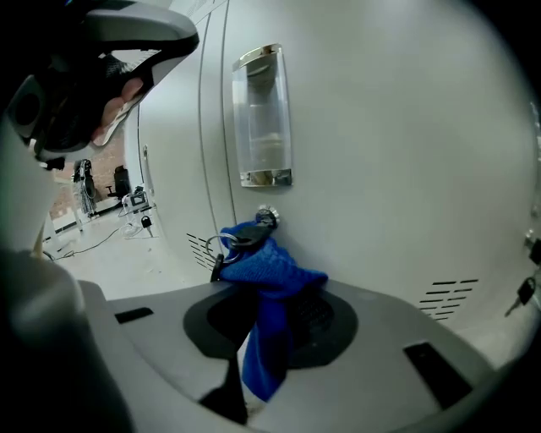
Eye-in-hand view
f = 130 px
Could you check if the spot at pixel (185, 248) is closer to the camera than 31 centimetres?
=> yes
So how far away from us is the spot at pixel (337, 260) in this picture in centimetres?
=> about 8 centimetres
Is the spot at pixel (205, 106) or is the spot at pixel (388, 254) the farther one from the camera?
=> the spot at pixel (205, 106)
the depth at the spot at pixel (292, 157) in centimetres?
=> about 8 centimetres
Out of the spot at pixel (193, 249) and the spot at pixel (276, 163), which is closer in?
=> the spot at pixel (276, 163)
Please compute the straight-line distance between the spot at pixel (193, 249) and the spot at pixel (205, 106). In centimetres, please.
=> about 19 centimetres
